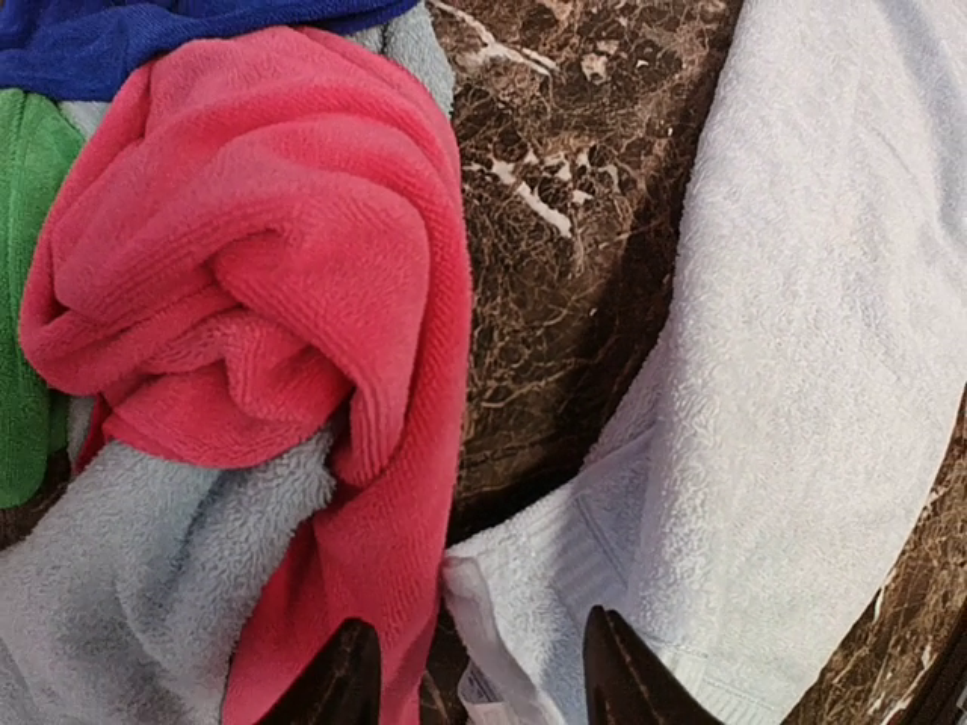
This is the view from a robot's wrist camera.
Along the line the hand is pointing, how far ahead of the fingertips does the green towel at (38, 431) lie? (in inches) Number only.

2

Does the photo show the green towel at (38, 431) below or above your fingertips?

above

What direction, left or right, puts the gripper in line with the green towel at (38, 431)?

left

